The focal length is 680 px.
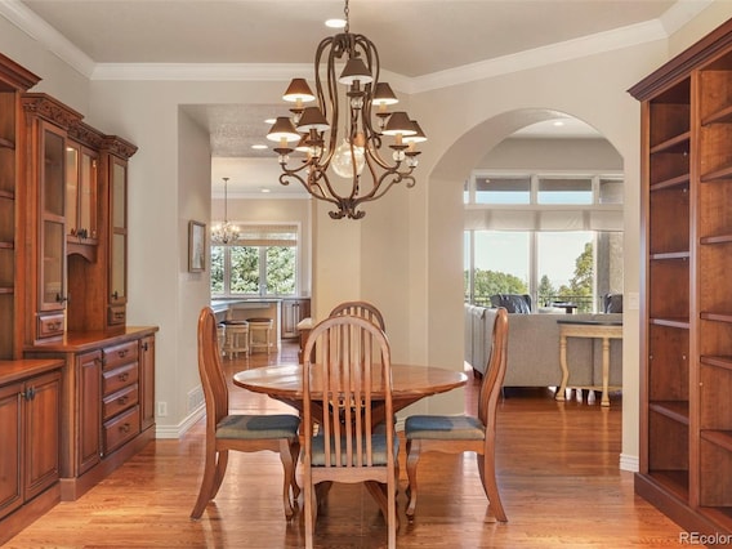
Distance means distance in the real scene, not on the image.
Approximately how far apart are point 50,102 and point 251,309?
8344 millimetres

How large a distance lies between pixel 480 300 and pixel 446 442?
270 inches

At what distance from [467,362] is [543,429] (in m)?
3.09

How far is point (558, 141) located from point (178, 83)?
6094mm

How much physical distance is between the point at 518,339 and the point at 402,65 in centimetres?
298

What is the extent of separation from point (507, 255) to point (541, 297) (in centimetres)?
79

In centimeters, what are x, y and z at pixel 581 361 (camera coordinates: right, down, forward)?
(209, 84, 660)

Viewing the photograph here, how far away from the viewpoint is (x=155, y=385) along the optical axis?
5.05 m

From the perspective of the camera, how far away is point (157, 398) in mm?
5063

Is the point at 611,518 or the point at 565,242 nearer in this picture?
the point at 611,518

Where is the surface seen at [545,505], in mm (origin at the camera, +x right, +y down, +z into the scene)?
(960, 1237, 3638)

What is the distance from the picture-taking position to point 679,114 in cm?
381

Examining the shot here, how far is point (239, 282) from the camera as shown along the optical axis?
41.2ft

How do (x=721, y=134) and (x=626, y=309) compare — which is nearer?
(x=721, y=134)

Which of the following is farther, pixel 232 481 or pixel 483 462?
pixel 232 481

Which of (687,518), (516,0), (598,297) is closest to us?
(687,518)

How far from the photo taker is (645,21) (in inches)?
167

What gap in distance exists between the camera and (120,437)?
14.1ft

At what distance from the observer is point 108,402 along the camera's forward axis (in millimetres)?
4090

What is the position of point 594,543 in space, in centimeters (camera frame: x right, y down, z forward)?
(105, 123, 313)

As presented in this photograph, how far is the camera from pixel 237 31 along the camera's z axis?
4314mm

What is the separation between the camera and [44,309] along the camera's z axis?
12.0 ft

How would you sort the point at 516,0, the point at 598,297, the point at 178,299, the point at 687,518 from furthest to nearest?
the point at 598,297 → the point at 178,299 → the point at 516,0 → the point at 687,518
